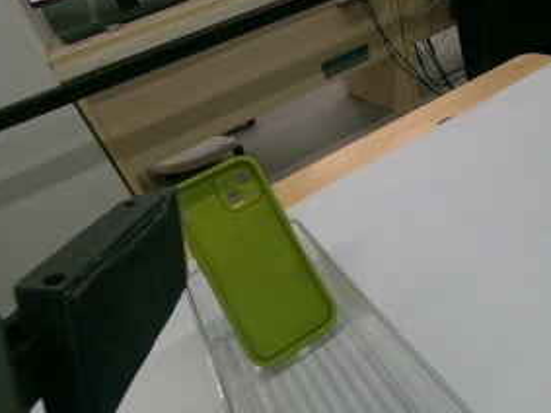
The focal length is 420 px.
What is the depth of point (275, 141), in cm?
205.1
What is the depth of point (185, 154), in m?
1.924
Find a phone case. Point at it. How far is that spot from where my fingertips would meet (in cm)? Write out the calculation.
Where the fingertips would meet: pixel (366, 206), depth ≈ 11.4 cm
Phone case: pixel (248, 250), depth ≈ 33.1 cm
Ahead = object depth - fingertip depth = 33.1 - 11.4 = 21.7 cm
Right of the fingertips ≈ -7.4 cm
Down from the fingertips ≈ 4.9 cm
Total distance = √(ahead² + right² + down²) = √(21.7² + (-7.4)² + 4.9²) = 23.4 cm
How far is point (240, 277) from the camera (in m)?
0.325
